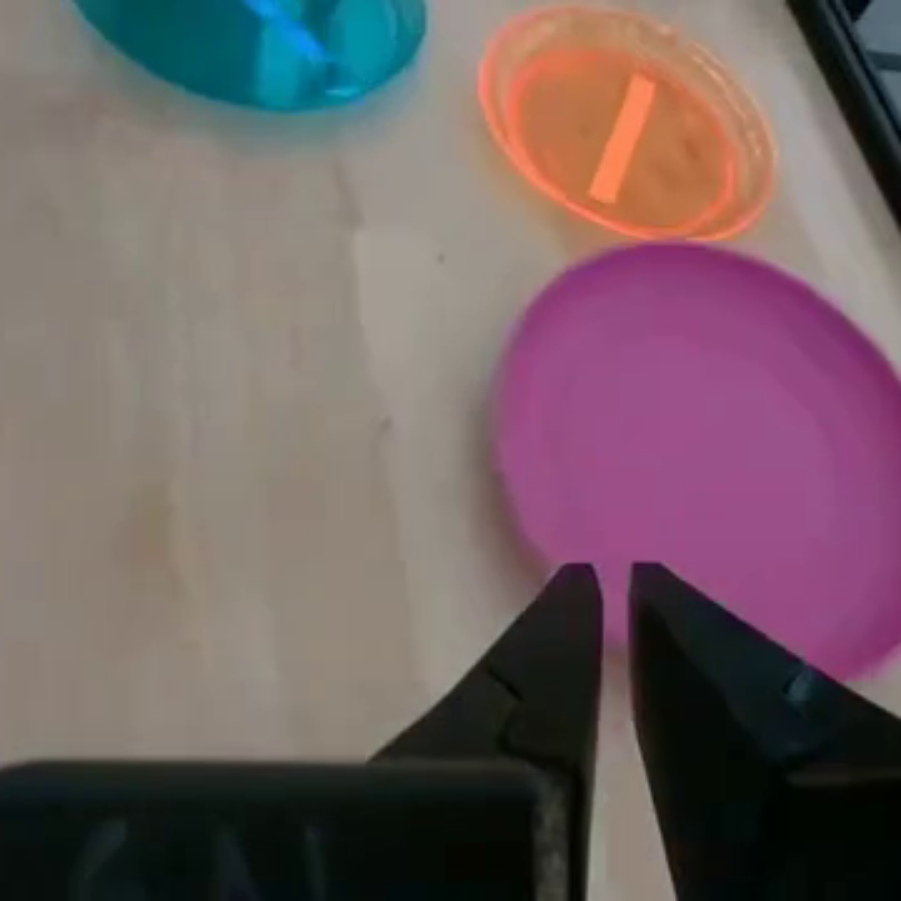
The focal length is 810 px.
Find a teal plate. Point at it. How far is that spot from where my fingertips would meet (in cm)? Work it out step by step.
Where the fingertips would meet: at (609, 593), depth ≈ 10.9 cm
Teal plate: at (266, 53), depth ≈ 34.9 cm
Ahead = object depth - fingertip depth = 34.9 - 10.9 = 24.0 cm
Right of the fingertips ≈ -12.5 cm
Down from the fingertips ≈ -19.2 cm
Total distance = √(ahead² + right² + down²) = √(24.0² + (-12.5)² + (-19.2)²) = 33.2 cm
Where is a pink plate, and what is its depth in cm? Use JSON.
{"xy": [717, 451], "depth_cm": 33.2}
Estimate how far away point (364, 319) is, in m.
0.31
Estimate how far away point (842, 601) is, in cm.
31.2
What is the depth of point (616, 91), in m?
0.41
